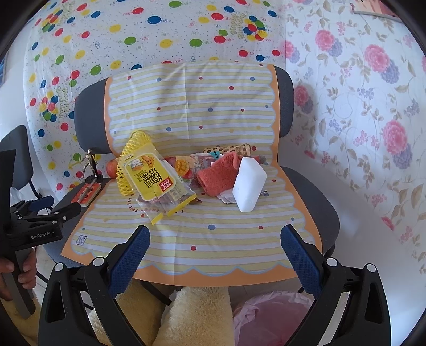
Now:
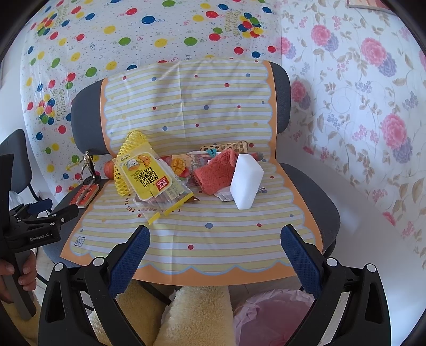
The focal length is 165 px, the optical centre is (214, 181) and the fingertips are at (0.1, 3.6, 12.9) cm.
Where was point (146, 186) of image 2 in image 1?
[150, 187]
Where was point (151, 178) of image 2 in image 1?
[154, 179]
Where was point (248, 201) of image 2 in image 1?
[250, 204]
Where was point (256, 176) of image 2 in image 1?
[259, 179]
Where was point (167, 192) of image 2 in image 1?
[171, 193]
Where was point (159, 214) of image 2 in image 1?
[162, 215]
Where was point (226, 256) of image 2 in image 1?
[228, 257]
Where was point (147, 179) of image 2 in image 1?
[151, 179]
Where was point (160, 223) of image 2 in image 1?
[163, 224]
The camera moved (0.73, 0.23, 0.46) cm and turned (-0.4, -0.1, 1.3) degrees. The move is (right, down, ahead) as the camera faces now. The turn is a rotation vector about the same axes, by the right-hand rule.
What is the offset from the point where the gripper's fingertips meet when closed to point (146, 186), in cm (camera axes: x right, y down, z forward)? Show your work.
Same point in image 1: (150, 187)
Lens distortion: small
Without the rotation = (150, 187) rotated by (0.4, 0.1, -1.3) degrees = (150, 187)
Disparity in x = 150 - 146 = 4 px, too small to triangulate
Depth ≈ 33.6 cm
Right of the camera ≈ -14.8 cm
Down from the camera ≈ 1.1 cm
Offset = (right, down, depth) - fingertips = (-14.8, 1.1, 33.6) - (0.1, 3.6, 12.9) = (-14.9, -2.5, 20.7) cm
Would closing now pinch that exact spot? no
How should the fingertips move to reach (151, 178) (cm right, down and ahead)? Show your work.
Same point in image 1: (154, 179)
Lens distortion: small
Without the rotation = (154, 179) rotated by (0.4, 0.1, -1.3) degrees = (154, 179)
Disparity in x = 154 - 151 = 3 px, too small to triangulate
Depth ≈ 34.7 cm
Right of the camera ≈ -14.2 cm
Down from the camera ≈ -0.7 cm
Offset = (right, down, depth) - fingertips = (-14.2, -0.7, 34.7) - (0.1, 3.6, 12.9) = (-14.3, -4.3, 21.8) cm
Would closing now pinch that exact spot? no
